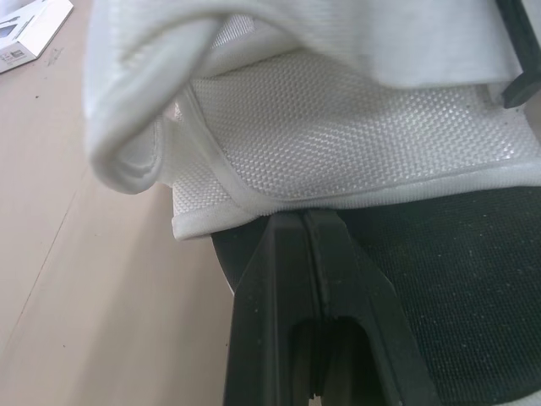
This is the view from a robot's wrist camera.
From the viewpoint of this shot, is the surface at column 31, row 54 under 83 centimetres away?
yes

From the viewpoint of this shot, is the surface at column 283, row 63 under 7 centimetres away?
no

From the viewpoint of this shot, is the surface at column 6, row 226 under 18 centimetres away?
no

From the viewpoint of this shot, is the surface at column 401, row 268 under 4 centimetres away?
no

From the viewpoint of this shot, is the surface at column 63, row 213 under 8.4 centimetres away?
no

From the viewpoint of this shot, is the surface at column 445, row 291 under 14 centimetres away?
yes

camera to the surface at column 23, row 342 distance pls
Give it in cm. A rough figure will do. Don't use digits.
sixteen centimetres

What's the 3D distance the surface at column 401, row 268 to the surface at column 445, row 291 (cm)? A rough figure will do. Don't use digits.
one centimetre

